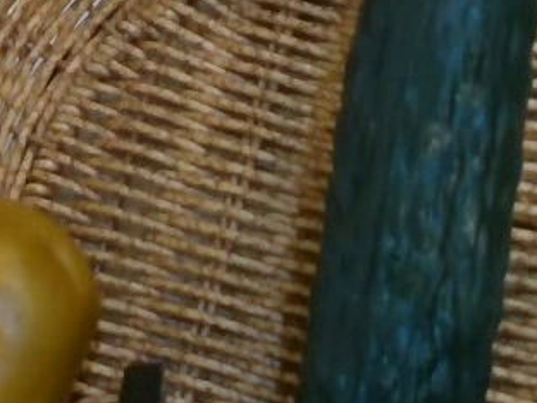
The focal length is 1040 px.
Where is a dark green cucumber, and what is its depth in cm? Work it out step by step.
Position in the image: (431, 195)
Edges: (334, 159), (515, 189)
Span in the image = √((515 - 334)² + (189 - 159)²) = 183 px
True span ≈ 3.4 cm
Distance = focal length · true span / span in the image = 1040 · 3.4 / 183 = 19.3 cm
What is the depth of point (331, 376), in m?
0.192
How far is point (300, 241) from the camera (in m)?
0.245
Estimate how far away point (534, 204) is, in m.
0.236
